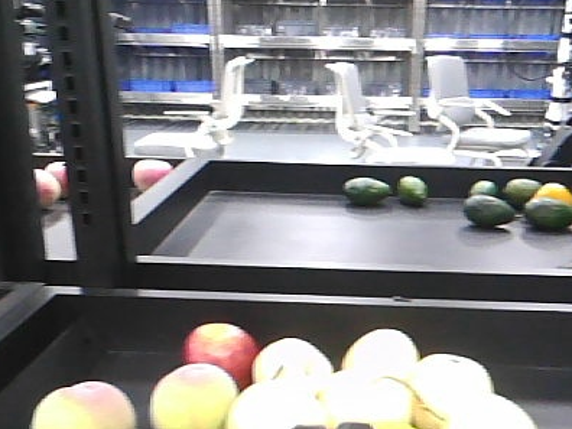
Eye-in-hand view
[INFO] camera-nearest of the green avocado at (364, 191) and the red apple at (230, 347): the red apple
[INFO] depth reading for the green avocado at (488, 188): 1.480 m
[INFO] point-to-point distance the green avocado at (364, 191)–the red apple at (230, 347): 0.830 m
